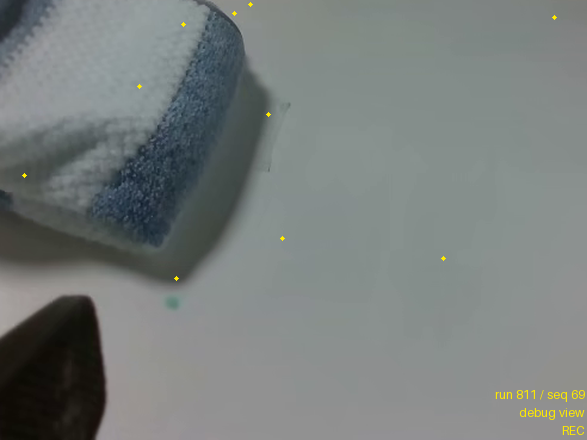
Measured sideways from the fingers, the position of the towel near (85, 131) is 0.138 meters to the left.
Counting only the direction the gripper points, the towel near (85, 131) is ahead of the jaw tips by 0.263 meters.
